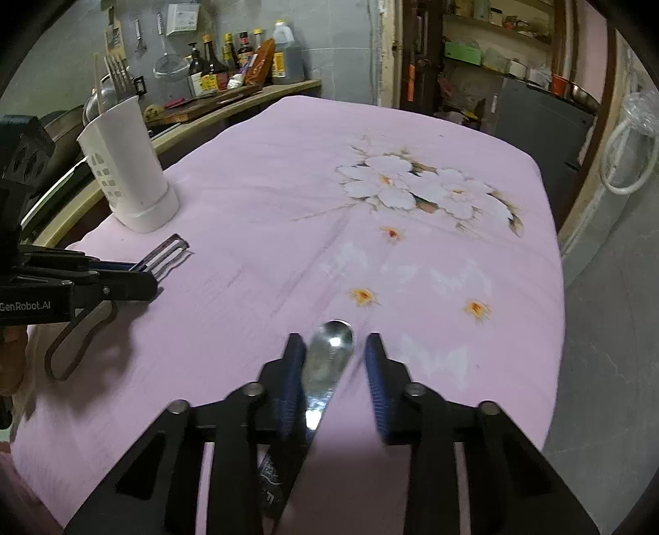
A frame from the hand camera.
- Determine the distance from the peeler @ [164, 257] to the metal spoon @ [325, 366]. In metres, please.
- About 0.141 m
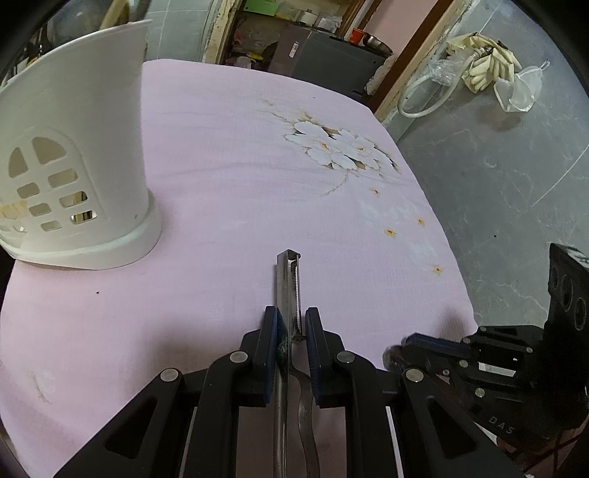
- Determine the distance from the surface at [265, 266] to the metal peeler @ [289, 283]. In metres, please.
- About 0.026 m
